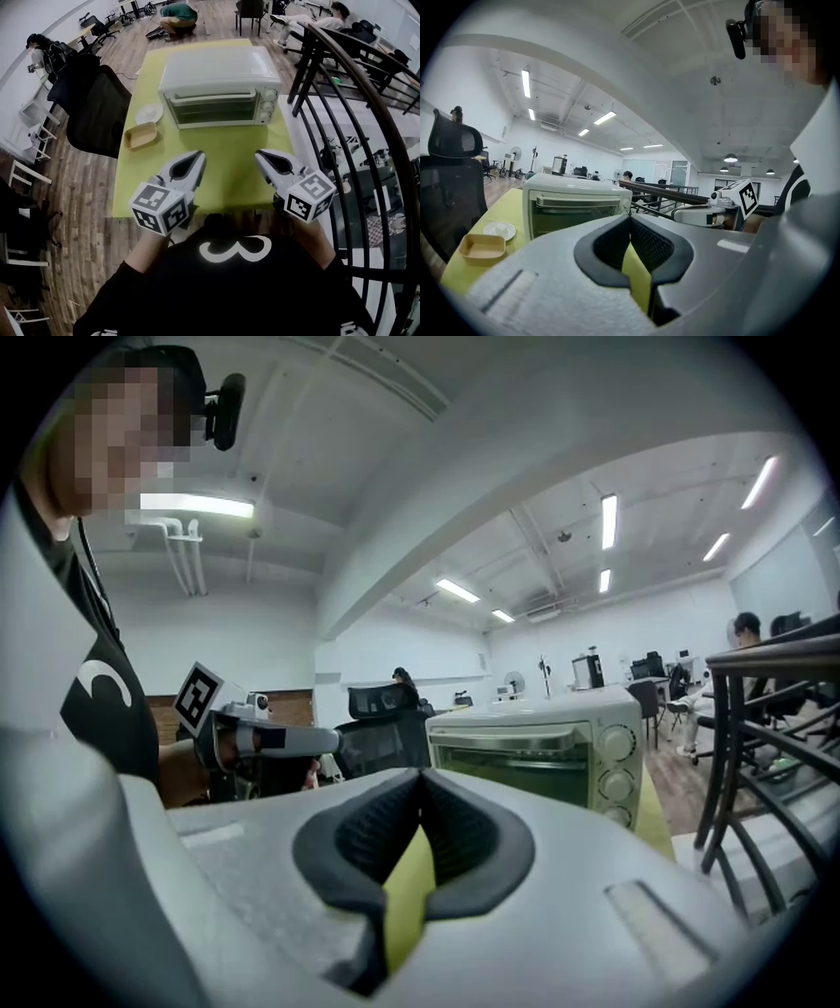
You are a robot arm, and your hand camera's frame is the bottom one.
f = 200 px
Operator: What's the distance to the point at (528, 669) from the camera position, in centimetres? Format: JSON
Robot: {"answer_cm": 561}
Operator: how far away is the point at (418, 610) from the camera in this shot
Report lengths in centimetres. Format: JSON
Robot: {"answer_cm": 449}
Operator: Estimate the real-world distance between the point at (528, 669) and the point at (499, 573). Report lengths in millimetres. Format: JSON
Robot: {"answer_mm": 3157}
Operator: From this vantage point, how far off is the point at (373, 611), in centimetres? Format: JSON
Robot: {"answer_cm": 369}
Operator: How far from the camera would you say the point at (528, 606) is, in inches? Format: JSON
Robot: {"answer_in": 209}
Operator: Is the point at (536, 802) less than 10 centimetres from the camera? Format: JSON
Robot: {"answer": true}
